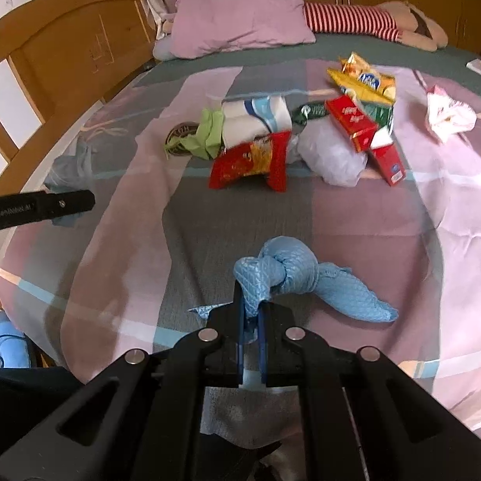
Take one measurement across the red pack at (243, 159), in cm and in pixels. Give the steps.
Real size ~ 7.4 cm
Edge pixels: (216, 158), (285, 161)
Apparent size = sqrt((285 - 216)**2 + (161 - 158)**2) = 69 px
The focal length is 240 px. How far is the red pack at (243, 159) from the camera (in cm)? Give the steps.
Distance from the camera = focal length * real size / apparent size = 240 * 7.4 / 69 = 25.7 cm
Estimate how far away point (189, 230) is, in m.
0.23
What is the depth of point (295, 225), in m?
0.22
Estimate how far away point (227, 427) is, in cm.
12.8
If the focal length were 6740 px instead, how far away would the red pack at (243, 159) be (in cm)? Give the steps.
Distance from the camera = focal length * real size / apparent size = 6740 * 7.4 / 69 = 722.8 cm
